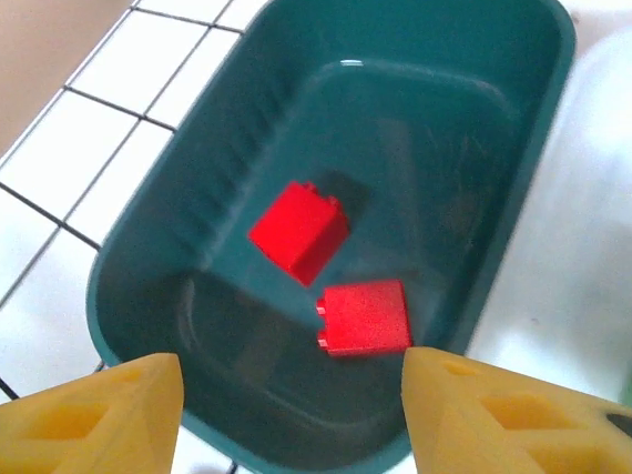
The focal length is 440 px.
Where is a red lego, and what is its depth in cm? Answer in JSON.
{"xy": [304, 227], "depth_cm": 21.8}
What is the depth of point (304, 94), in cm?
29.1
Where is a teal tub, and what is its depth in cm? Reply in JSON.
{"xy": [397, 90], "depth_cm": 27.6}
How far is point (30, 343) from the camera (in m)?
0.277
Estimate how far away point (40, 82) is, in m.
0.441
